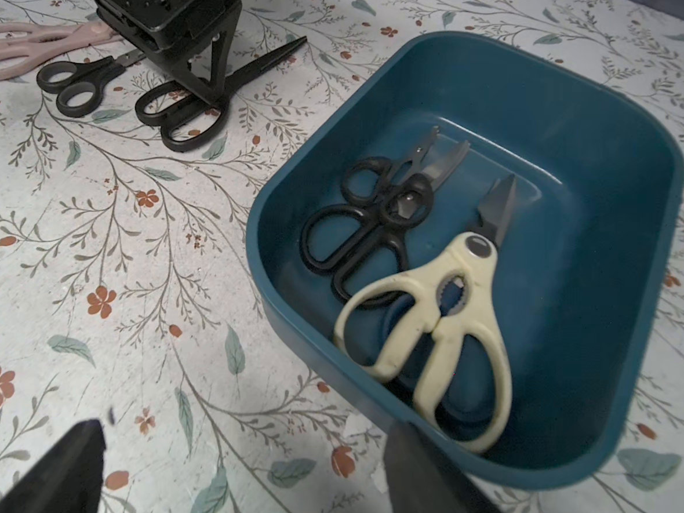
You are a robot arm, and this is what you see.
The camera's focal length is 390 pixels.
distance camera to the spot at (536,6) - 18.3 inches
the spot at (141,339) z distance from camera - 8.2 inches
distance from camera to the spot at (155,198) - 9.9 inches
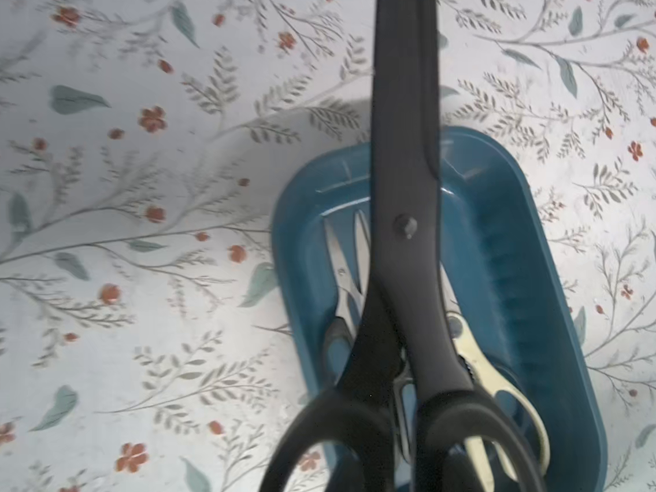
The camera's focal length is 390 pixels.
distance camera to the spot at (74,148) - 11.0 inches
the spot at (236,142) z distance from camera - 11.3 inches
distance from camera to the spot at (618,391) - 11.0 inches
